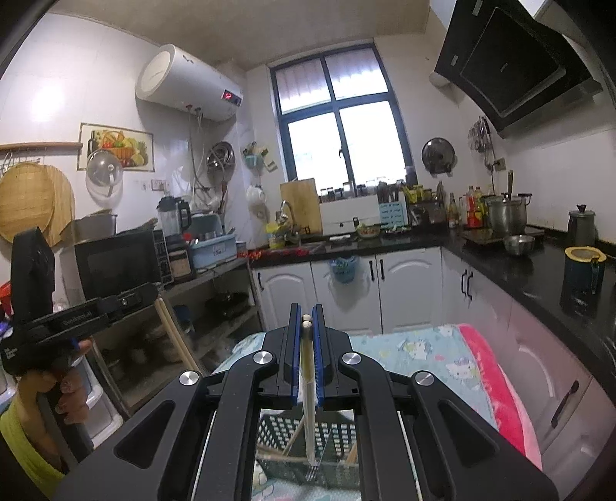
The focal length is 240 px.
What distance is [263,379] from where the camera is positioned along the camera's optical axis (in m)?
0.070

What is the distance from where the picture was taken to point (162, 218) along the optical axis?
105.8 centimetres

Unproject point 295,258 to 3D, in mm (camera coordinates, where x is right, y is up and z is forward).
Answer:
(-67, -31, 1511)

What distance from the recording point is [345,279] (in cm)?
135.6

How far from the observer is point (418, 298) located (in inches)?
51.89

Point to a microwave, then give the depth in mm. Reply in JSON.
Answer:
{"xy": [116, 264], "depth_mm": 688}

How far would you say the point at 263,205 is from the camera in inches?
78.55

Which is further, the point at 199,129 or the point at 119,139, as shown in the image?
the point at 199,129

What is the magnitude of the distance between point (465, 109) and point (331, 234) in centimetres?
159.9

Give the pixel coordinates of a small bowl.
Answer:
(518, 244)

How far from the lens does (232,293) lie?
1.643 meters

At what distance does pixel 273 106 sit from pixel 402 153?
1.262 m

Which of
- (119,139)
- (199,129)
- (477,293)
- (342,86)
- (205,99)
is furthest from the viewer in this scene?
(342,86)

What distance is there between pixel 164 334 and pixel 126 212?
72.0 centimetres

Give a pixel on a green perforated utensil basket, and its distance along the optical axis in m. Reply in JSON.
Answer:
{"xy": [327, 439], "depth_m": 0.265}

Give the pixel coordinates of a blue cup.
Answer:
(583, 269)

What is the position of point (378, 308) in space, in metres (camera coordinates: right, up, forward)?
(0.455, -0.351, 1.416)

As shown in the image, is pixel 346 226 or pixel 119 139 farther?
pixel 346 226

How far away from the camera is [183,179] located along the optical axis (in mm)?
1497

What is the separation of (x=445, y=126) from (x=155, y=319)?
7.949 ft

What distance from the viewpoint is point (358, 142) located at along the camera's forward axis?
1883 millimetres
